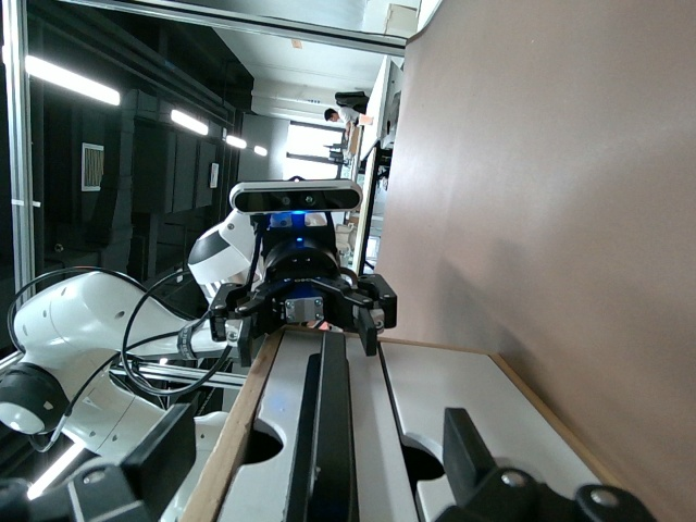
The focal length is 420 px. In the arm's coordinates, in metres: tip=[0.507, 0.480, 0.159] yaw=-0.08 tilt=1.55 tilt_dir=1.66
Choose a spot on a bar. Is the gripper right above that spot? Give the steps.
Bar: pixel (328, 425)
Spot straight below the gripper: right of the picture
Error right in the picture ~ -0.009 m
Error up in the picture ~ 0.006 m
Picture right, in the arm's axes = (cos(yaw), sin(yaw)) = (cos(-0.08), sin(-0.08)) = (0.997, -0.080)
Picture up, in the arm's axes = (-sin(yaw), cos(yaw)) = (0.080, 0.997)
Move = error right * picture right + error up * picture up = -0.009 * (0.997, -0.080) + 0.006 * (0.080, 0.997) = (-0.008, 0.007) m
Target = tip + move = (0.507, 0.480) + (-0.008, 0.007) = (0.499, 0.487) m
Length of the move = sqrt((-0.008)**2 + 0.007**2) = 0.011 m
Lined up (within 0.02 m)? 0.011 < 0.02, so yes
